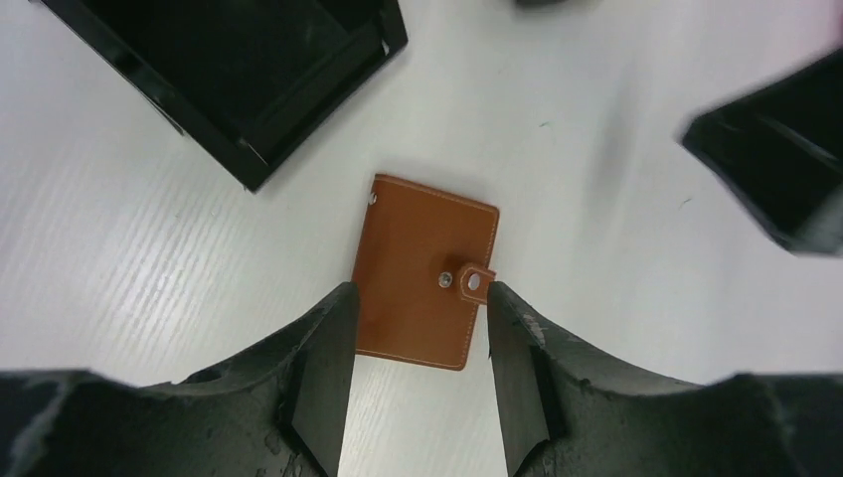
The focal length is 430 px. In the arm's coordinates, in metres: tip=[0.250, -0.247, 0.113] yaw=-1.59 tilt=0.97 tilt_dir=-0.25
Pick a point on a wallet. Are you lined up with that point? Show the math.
Wallet: at (425, 268)
Going straight down, the gripper lands at: (367, 280)
Offset right in the picture ≈ 0.034 m
Offset up in the picture ≈ 0.007 m
Picture right, in the arm's axes = (cos(yaw), sin(yaw)) = (cos(-1.59), sin(-1.59)) = (-0.019, -1.000)
Picture up, in the arm's axes = (-sin(yaw), cos(yaw)) = (1.000, -0.019)
Move = offset right × picture right + offset up × picture up = 0.034 × (-0.019, -1.000) + 0.007 × (1.000, -0.019) = (0.006, -0.034) m
Target = tip + move = (0.250, -0.247) + (0.006, -0.034) = (0.256, -0.281) m
Distance to move = √(0.006² + (-0.034)²) = 0.035 m
Lined up (within 0.02 m)? 0.035 ≥ 0.02, so no
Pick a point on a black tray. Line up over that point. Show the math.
Black tray: at (258, 164)
Going straight down, the gripper lands at: (367, 280)
Offset right in the picture ≈ -0.057 m
Offset up in the picture ≈ 0.057 m
Picture right, in the arm's axes = (cos(yaw), sin(yaw)) = (cos(-1.59), sin(-1.59)) = (-0.019, -1.000)
Picture up, in the arm's axes = (-sin(yaw), cos(yaw)) = (1.000, -0.019)
Move = offset right × picture right + offset up × picture up = -0.057 × (-0.019, -1.000) + 0.057 × (1.000, -0.019) = (0.058, 0.056) m
Target = tip + move = (0.250, -0.247) + (0.058, 0.056) = (0.308, -0.191) m
Distance to move = √(0.058² + 0.056²) = 0.081 m
Lined up to begin with (within 0.02 m)? 0.081 ≥ 0.02, so no
